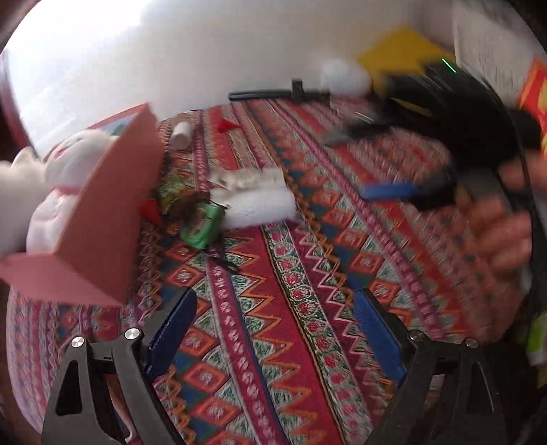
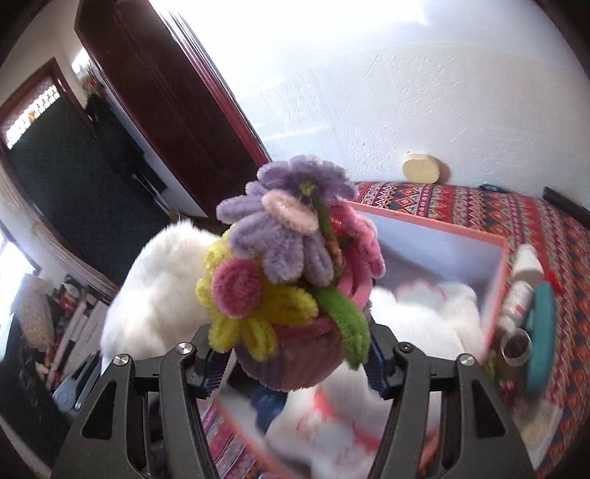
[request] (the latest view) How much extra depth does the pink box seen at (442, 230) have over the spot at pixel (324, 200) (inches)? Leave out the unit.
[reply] 5.2
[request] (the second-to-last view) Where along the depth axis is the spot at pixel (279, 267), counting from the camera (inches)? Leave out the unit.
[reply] 8.0
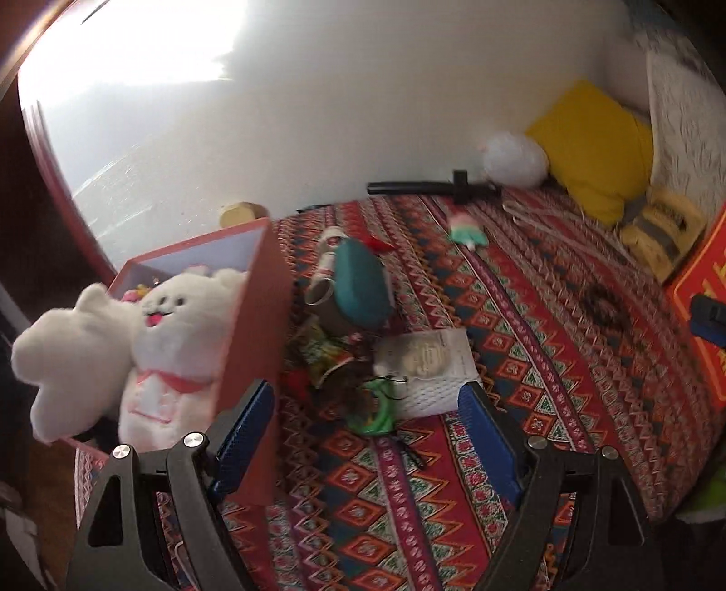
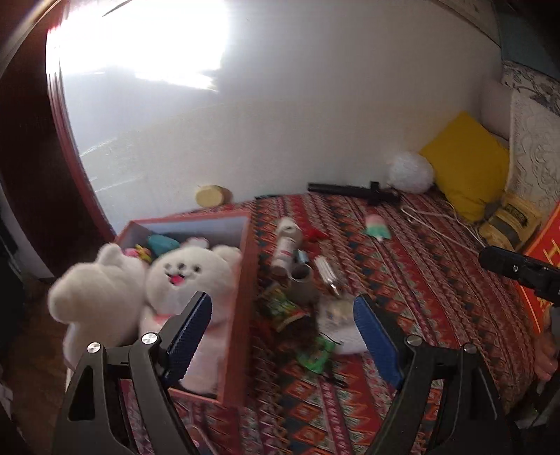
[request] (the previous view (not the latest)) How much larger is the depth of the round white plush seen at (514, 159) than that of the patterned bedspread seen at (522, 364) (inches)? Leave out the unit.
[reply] 10.3
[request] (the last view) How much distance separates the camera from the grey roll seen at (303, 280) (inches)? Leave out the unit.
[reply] 13.7
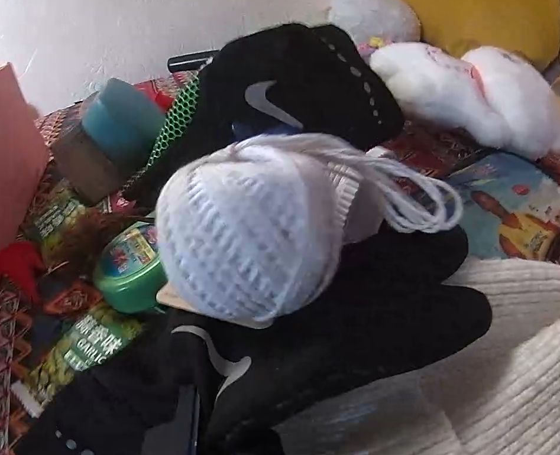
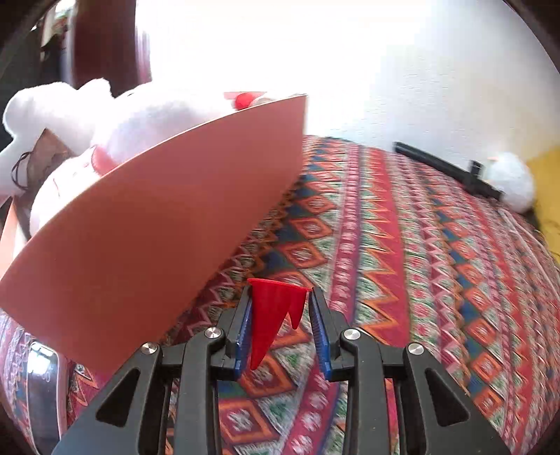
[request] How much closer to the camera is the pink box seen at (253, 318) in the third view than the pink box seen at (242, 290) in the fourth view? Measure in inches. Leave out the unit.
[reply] 1.6
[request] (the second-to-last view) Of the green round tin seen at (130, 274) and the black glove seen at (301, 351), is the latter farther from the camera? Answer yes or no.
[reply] No.
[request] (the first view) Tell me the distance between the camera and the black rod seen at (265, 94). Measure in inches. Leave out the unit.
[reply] 21.5
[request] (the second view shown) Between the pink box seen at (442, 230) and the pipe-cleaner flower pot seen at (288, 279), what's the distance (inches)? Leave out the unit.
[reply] 8.8
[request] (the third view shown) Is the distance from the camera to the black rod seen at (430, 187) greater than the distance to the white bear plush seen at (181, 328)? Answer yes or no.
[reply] Yes.
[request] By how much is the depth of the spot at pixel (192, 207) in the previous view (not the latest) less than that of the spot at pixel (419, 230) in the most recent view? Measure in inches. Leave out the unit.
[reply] 3.9
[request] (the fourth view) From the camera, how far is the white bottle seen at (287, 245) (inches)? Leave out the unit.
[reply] 17.6
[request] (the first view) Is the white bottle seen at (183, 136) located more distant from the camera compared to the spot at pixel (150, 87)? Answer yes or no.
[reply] No.
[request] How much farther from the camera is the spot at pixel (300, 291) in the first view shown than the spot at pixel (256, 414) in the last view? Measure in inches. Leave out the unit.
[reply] 3.9
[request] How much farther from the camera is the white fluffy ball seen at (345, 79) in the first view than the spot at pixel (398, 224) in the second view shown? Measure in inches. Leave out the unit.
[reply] 12.7
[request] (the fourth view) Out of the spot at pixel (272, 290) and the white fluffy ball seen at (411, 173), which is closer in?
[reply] spot at pixel (272, 290)
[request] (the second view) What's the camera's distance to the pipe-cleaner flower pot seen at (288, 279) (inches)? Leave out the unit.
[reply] 2.6
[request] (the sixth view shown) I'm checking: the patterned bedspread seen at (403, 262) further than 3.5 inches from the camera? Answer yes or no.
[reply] Yes.
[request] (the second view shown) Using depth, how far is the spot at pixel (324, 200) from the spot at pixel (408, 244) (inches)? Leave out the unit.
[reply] 9.1
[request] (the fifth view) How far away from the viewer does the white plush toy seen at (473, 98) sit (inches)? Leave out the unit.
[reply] 10.6
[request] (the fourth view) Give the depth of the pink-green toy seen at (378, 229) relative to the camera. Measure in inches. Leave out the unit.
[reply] 19.7
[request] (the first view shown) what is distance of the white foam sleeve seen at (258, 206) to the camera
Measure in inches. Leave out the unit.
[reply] 9.3
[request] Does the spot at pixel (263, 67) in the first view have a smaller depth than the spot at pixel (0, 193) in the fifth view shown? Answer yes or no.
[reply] No.
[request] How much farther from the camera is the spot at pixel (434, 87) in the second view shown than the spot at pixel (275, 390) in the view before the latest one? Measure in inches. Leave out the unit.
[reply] 7.3
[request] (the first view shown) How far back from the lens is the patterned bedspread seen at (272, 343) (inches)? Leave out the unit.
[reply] 6.2
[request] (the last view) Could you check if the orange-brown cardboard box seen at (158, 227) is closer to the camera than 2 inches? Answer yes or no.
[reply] No.
